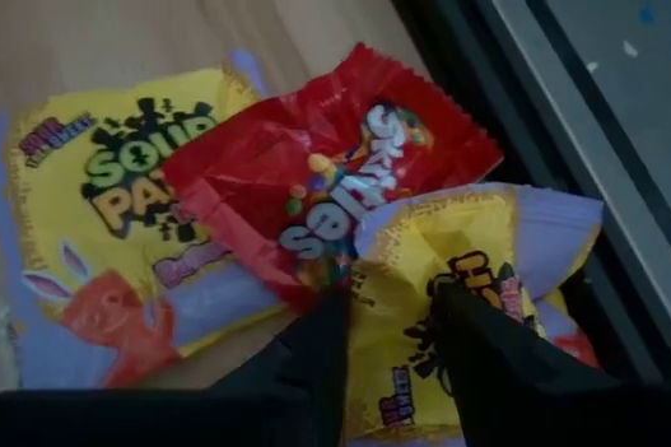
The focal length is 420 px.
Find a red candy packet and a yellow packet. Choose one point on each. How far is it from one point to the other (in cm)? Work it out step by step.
Red candy packet: at (363, 140), depth ≈ 11.6 cm
Yellow packet: at (131, 290), depth ≈ 9.7 cm
Gap in the image plane ≈ 6.8 cm
Depth gap = 11.6 - 9.7 = 1.9 cm
Straight-line distance = √(gap in the image plane² + depth gap²) = √(6.8² + 1.9²) = 7.1 cm
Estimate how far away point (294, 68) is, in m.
0.134
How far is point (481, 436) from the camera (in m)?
0.077
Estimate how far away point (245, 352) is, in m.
0.109
